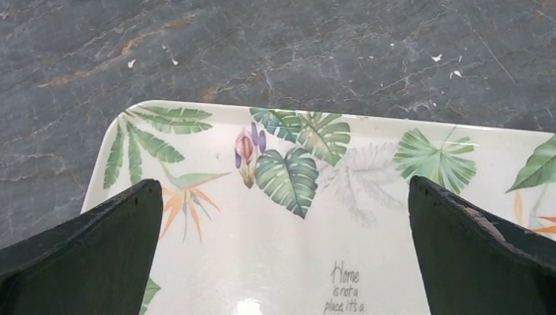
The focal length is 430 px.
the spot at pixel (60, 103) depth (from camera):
17.3 inches
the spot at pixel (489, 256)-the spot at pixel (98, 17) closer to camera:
The spot at pixel (489, 256)
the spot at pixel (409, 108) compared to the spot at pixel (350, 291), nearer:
The spot at pixel (350, 291)
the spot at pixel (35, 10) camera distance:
19.2 inches
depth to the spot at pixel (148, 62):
17.6 inches
